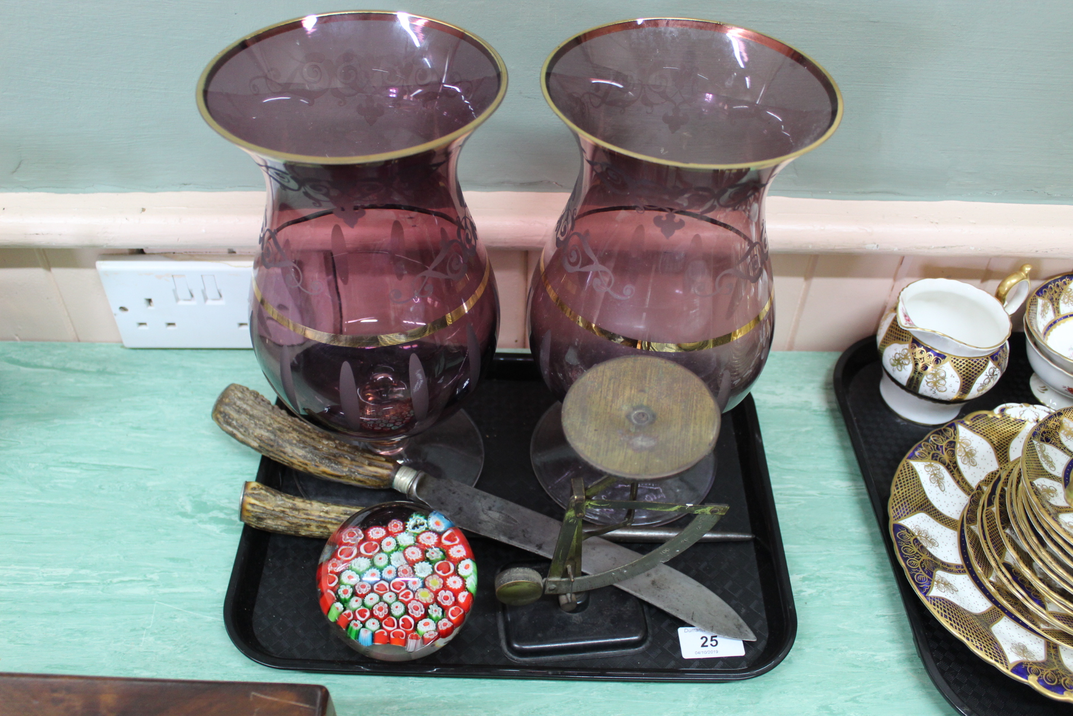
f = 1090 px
Input: Tell me the actual length of the amethyst glass vase at (670,198).
A: 13.1 inches
B: 3.5 inches
C: 5.4 inches
D: 8.4 inches
Output: A
Input: What is the real-world size of the black plastic tray at (481,646) at its longest?
A: 26.1 inches
B: 15.9 inches
Output: B
Input: The vase foot at (571,465) — how long is it?
A: 5.6 inches
B: 7.9 inches
C: 3.9 inches
D: 11.1 inches
Output: A
Input: What's the depth to the amethyst glass vase at (670,198)?
A: 125.2 inches
B: 57.9 inches
C: 26.8 inches
Output: C
